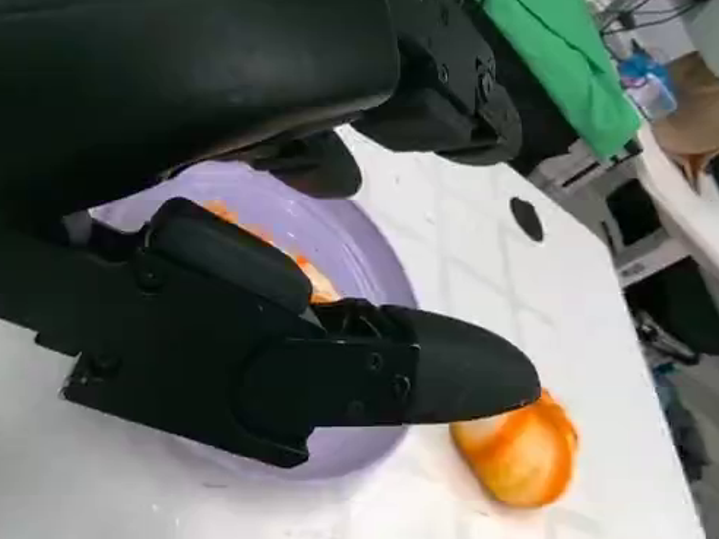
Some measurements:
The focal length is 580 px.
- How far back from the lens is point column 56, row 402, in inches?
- 9.2 in
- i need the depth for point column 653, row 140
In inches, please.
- 40.7 in
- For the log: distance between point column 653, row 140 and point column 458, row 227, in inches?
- 28.6 in
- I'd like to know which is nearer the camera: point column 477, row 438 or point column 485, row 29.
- point column 477, row 438
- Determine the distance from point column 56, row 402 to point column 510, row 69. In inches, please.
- 27.1 in
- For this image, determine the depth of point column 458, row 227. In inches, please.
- 20.3 in
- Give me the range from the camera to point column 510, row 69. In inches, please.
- 29.6 in
